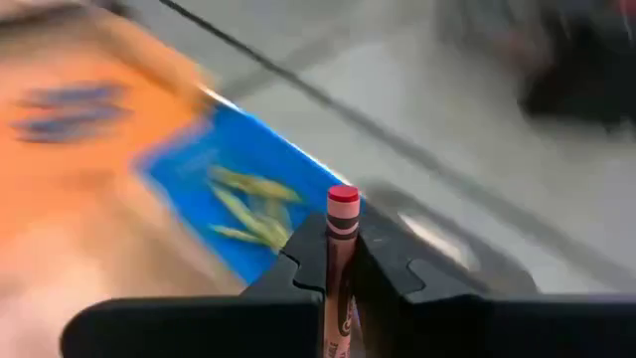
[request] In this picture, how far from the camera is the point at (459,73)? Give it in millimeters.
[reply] Around 2328 mm.
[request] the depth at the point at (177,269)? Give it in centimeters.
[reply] Around 27.3 cm.
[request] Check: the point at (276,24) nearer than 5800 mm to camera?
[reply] Yes.
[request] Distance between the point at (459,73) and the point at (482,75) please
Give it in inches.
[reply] Around 7.5 in.
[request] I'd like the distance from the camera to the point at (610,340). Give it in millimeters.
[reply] Around 37 mm.
